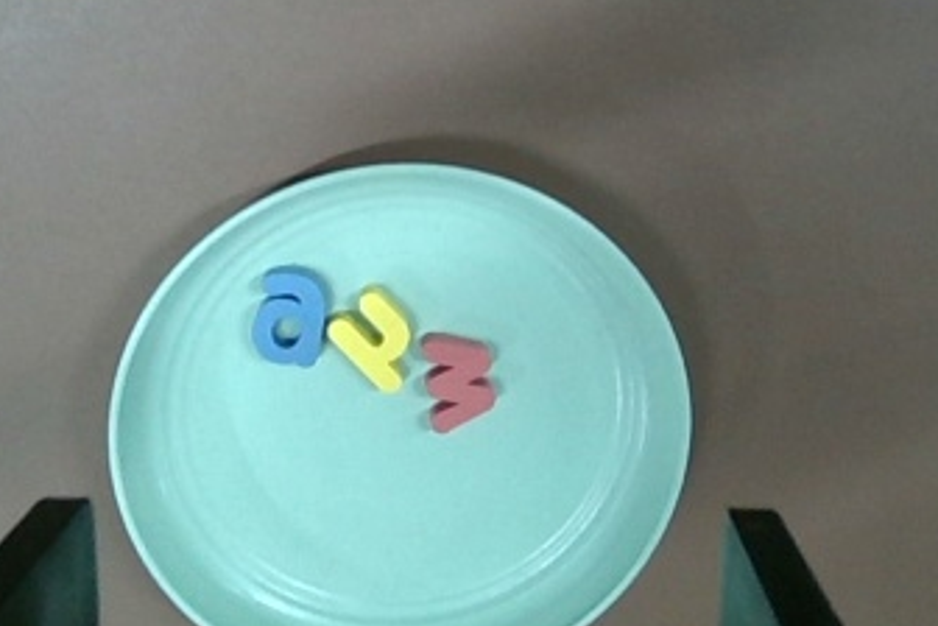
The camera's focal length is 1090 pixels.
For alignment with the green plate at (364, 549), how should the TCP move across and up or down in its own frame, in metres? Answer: You'd move 0.033 metres left and 0.105 metres down.
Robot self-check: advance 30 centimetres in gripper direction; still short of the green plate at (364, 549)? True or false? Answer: false
